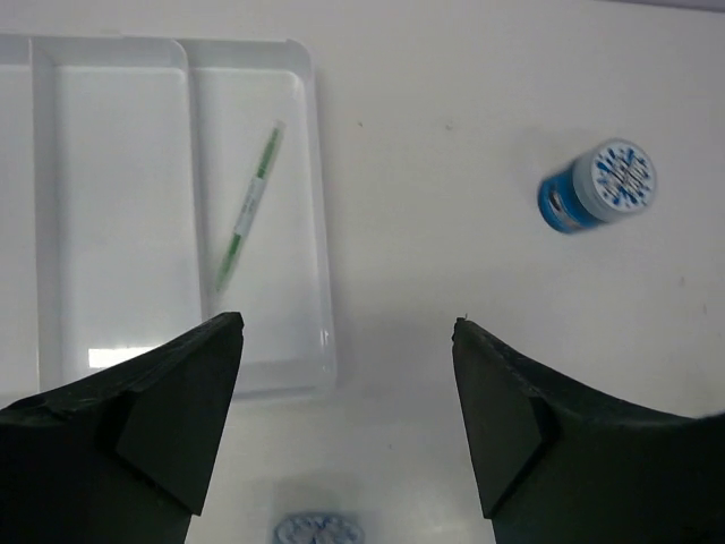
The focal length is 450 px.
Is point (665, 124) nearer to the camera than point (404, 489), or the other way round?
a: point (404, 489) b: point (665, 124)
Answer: a: point (404, 489)
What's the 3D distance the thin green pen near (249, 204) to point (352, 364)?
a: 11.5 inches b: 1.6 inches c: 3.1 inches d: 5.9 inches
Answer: d: 5.9 inches
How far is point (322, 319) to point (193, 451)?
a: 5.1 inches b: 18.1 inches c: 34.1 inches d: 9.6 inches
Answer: d: 9.6 inches
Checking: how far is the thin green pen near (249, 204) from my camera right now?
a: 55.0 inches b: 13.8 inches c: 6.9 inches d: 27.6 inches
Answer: b: 13.8 inches
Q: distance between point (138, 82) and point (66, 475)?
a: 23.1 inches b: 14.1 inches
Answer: b: 14.1 inches
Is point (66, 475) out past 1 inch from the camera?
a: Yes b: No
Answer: a: Yes
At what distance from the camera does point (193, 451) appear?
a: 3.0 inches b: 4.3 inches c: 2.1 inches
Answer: b: 4.3 inches
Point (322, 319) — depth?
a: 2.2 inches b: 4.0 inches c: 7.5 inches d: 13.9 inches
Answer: d: 13.9 inches
